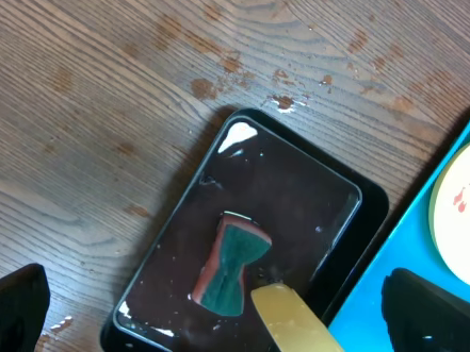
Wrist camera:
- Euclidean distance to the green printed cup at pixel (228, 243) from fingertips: Not in the image
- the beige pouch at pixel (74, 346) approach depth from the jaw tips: Not in frame
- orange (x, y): No orange visible
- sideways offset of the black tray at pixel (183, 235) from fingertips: Left: 33 millimeters
